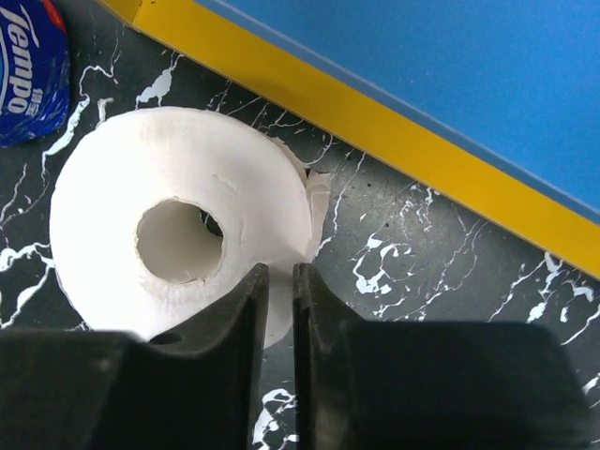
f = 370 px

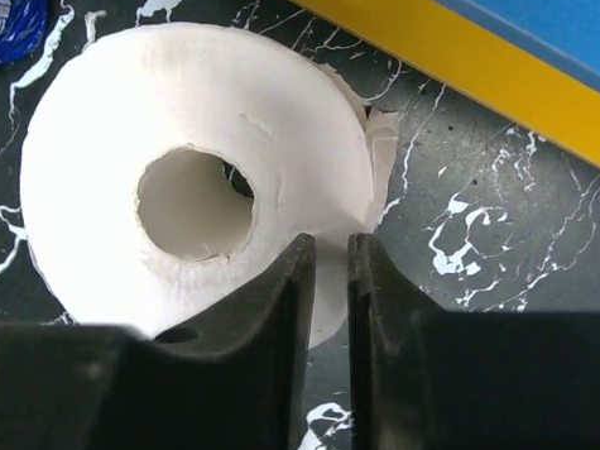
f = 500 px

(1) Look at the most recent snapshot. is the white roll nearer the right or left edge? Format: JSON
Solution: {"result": "left"}
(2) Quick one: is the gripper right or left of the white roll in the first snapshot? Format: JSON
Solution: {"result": "right"}
